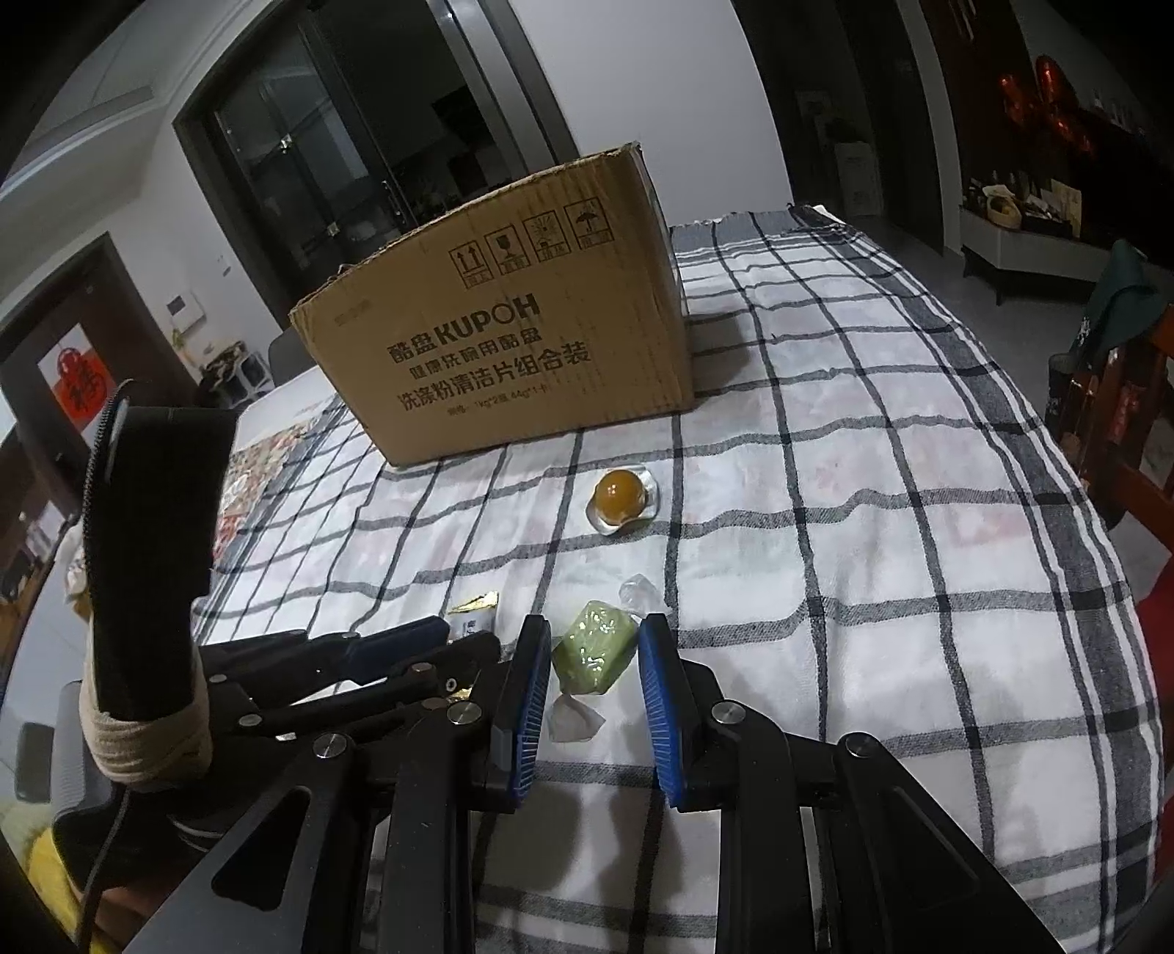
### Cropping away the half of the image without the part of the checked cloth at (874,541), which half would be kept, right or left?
Right

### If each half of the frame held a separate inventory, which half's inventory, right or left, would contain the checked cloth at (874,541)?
Right

